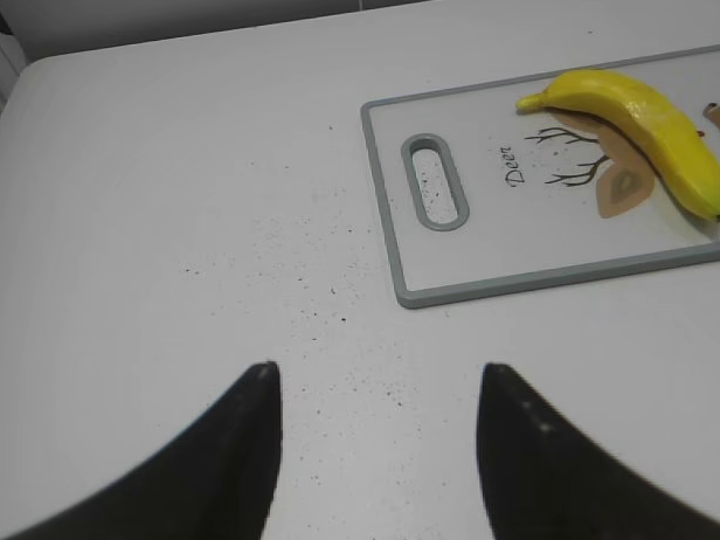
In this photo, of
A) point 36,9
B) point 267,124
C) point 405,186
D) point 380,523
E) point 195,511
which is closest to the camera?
point 195,511

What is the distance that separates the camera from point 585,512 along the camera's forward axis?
0.069 meters

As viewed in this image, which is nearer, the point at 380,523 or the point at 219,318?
the point at 380,523

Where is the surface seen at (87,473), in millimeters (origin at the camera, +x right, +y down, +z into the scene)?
(-163, 122, 353)

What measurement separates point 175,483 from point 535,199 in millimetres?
401

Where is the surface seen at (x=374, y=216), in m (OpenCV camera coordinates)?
(0.012, -0.042, 0.450)

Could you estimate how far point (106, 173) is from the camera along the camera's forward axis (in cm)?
51.4

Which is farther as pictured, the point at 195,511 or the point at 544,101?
the point at 544,101

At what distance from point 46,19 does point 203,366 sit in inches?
18.94

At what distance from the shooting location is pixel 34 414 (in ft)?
1.248

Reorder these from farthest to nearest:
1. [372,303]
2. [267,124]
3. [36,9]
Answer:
1. [36,9]
2. [267,124]
3. [372,303]

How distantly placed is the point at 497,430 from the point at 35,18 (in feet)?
2.346

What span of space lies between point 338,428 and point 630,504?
0.961 ft

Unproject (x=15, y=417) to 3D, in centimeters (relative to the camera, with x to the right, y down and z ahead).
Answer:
(-22.2, 9.5, 38.0)

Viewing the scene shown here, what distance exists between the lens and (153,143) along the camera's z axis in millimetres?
533

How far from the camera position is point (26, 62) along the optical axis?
2.169ft

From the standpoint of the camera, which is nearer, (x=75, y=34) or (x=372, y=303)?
(x=372, y=303)

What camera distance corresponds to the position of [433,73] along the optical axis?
21.67 inches

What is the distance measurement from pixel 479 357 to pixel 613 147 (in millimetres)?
216

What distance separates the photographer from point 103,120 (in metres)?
0.560

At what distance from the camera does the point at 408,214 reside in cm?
44.3

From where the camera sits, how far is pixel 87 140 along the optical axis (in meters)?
0.544

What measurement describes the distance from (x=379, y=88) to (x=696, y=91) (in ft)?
0.899
